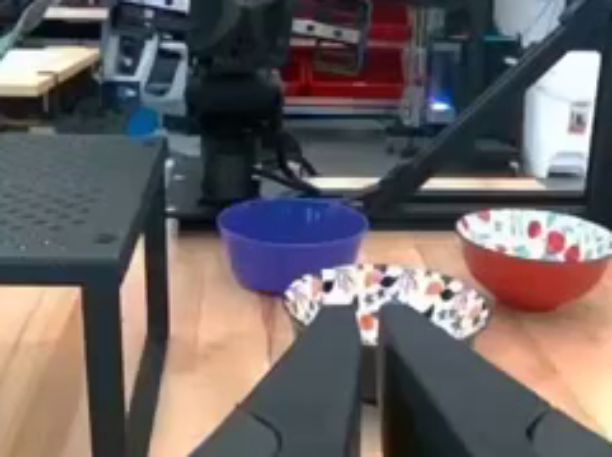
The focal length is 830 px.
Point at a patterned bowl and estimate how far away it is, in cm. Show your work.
Location: (521, 272)
Opposite edges: (465, 260), (608, 260)
Size in pixels = 608 - 465 = 143 px
Real size: about 10.0 cm
Depth = focal length * real size / size in pixels = 830 * 10.0 / 143 = 58.0 cm
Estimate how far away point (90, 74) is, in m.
2.655
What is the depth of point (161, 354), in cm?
53.4
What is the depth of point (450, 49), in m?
4.126
